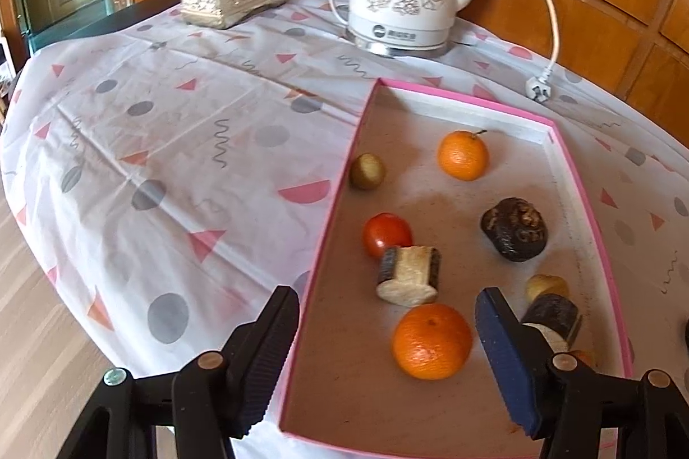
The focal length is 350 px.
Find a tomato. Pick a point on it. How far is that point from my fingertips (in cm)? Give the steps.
Where the fingertips would meet: at (384, 290), depth ≈ 13.1 cm
Tomato: at (384, 232), depth ≈ 19.5 cm
Forward = object depth - fingertip depth = 19.5 - 13.1 = 6.4 cm
Right of the fingertips ≈ -0.1 cm
Down from the fingertips ≈ -1.7 cm
Distance = √(forward² + right² + down²) = √(6.4² + (-0.1)² + (-1.7)²) = 6.6 cm
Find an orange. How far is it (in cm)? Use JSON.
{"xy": [431, 340], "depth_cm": 14.4}
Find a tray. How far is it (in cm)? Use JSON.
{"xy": [349, 399], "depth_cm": 14.8}
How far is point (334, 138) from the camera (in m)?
0.286
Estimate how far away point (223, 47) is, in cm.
39.0
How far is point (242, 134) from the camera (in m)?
0.275
